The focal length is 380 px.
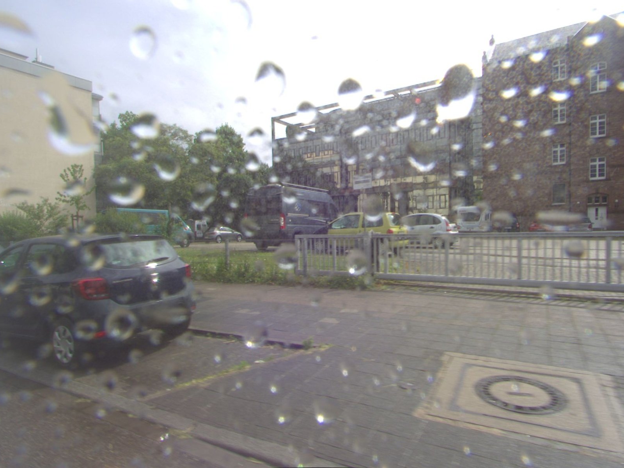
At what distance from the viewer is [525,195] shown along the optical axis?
3890 cm

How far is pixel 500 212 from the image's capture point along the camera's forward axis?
40.2 metres

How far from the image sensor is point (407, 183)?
45.7 metres

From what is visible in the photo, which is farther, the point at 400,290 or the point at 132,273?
the point at 400,290

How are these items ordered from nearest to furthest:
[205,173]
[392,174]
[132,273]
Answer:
[132,273], [205,173], [392,174]

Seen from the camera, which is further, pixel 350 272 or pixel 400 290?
pixel 350 272

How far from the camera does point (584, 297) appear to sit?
21.9ft

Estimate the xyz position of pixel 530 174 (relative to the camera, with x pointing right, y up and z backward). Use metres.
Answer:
(22.05, 5.80, -38.50)

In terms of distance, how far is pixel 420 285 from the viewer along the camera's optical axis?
827cm

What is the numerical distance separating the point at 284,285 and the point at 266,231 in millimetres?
5962

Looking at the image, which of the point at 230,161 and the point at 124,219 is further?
the point at 230,161

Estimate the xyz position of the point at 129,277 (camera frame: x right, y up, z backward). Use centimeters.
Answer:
(-216, -50, -453)

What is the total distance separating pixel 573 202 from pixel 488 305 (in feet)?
122

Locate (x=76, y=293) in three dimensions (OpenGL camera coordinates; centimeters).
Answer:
(-262, -64, -428)

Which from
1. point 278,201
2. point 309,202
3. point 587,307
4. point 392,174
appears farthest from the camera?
point 392,174

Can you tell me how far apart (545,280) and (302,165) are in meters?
47.2

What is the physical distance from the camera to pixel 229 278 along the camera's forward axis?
1016 centimetres

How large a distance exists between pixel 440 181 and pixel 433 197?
6.55 feet

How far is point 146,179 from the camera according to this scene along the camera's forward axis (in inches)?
502

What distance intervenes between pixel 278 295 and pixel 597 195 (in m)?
38.8

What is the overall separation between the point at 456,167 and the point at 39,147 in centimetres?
4153

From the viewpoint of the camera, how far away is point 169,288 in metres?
4.97

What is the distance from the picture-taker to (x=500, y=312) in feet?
19.3
